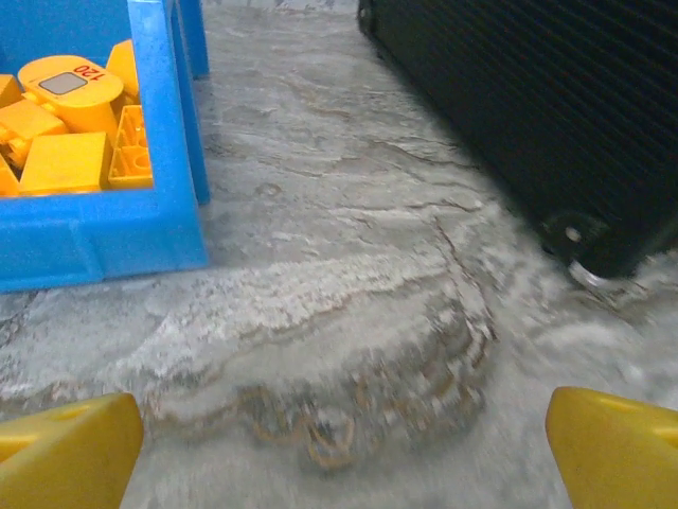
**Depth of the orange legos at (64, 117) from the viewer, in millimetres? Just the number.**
214

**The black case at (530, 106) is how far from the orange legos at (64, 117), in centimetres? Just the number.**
23.9

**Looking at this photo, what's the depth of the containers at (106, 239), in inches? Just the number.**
5.8

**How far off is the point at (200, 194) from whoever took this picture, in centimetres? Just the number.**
21.1

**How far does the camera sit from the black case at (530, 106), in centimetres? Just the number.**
20.4

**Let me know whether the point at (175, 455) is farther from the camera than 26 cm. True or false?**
false

